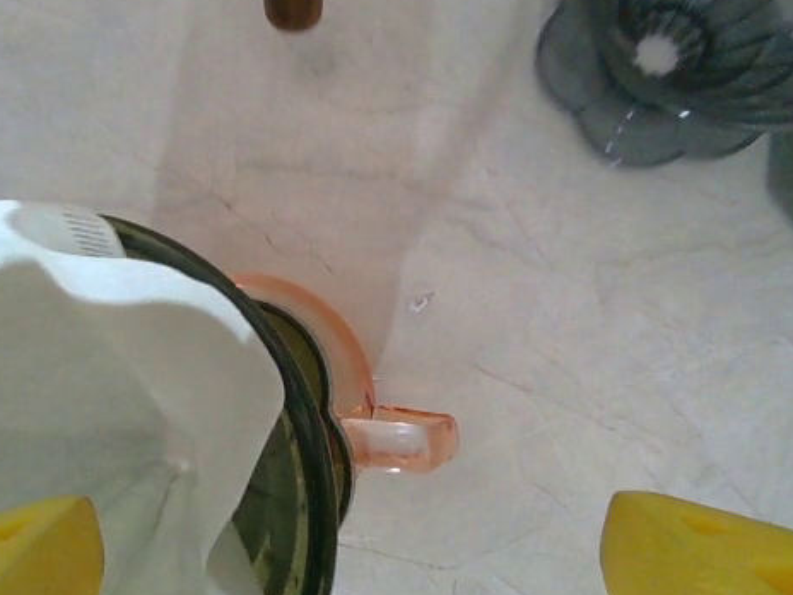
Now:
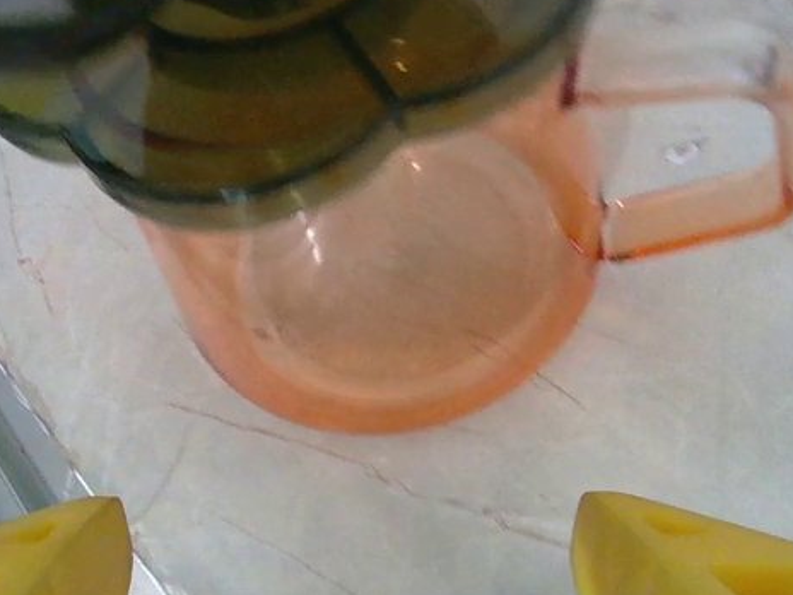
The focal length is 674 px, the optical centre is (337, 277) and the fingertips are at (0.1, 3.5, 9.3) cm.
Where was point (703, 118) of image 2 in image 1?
[430, 276]
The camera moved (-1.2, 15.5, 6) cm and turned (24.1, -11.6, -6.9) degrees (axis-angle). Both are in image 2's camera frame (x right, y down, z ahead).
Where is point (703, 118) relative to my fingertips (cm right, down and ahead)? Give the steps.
Match in image 1: (430, 276)
Lens distortion: small
With the camera's turn undone = (430, 276) rotated by (-24.1, 11.6, 6.9) degrees = (575, 609)
Shift in y = 609 - 118 = 491 px
Pixels from centre = 609 - 277 = 332 px
Depth = (focal length × move down - pixels from centre × move ahead) / shift = (674 × 15.5 - 332 × 6) / 491 = (10447 - 1992) / 491 = 8455 / 491 = 17.2 cm
Right of the camera = (x - centre x) × depth / focal length = (703 - 337) × 17.2 / 674 = 9.3 cm
Down from the camera = (y - centre y) × depth / focal length = (118 - 277) × 17.2 / 674 = -4.1 cm
From the fingertips = (right, down, depth) - fingertips = (9.3, -4.1, 17.2) - (0.1, 3.5, 9.3) = (9.2, -7.6, 7.9) cm
Between the fingers? no
